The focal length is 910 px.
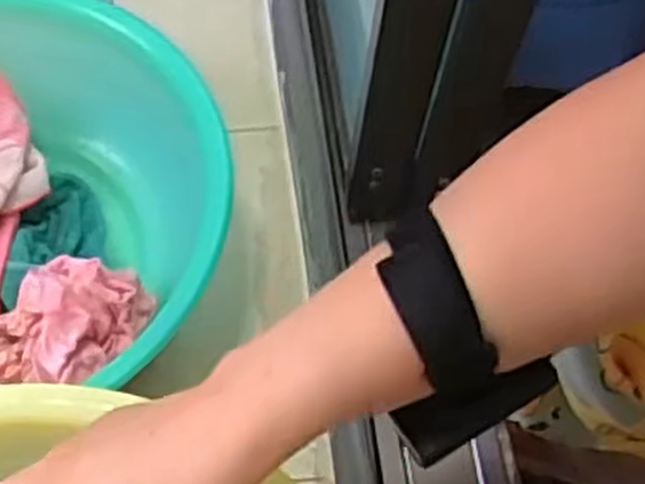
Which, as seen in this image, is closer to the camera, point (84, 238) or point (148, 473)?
point (148, 473)

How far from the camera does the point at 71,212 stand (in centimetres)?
71.7

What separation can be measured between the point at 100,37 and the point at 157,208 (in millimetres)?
134

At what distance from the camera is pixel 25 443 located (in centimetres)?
46.1

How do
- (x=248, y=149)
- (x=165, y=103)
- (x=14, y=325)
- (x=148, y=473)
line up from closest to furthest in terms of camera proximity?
(x=148, y=473)
(x=14, y=325)
(x=165, y=103)
(x=248, y=149)

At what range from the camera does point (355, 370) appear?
13.40 inches

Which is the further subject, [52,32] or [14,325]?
[52,32]

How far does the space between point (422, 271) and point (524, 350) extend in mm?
56

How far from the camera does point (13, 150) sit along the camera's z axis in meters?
0.662

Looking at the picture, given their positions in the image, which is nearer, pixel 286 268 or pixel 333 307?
pixel 333 307

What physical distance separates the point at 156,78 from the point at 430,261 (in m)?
0.383

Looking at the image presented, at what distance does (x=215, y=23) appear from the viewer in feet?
2.677

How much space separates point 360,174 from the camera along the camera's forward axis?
0.663 meters

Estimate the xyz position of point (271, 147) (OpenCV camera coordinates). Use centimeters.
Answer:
(-4.3, -7.9, 76.4)

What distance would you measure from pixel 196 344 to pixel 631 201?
0.404 meters

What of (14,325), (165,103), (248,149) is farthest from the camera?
(248,149)

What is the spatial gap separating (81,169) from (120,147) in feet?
0.151

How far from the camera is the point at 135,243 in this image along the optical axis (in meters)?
0.719

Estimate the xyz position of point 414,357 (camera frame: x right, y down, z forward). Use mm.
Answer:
(34, 43, 345)

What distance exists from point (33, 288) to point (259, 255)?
7.53 inches

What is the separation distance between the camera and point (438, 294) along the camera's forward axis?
33.7 cm

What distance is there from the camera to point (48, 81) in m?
0.706

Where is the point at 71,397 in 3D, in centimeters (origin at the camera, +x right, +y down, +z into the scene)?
(-13.3, 8.2, 46.9)
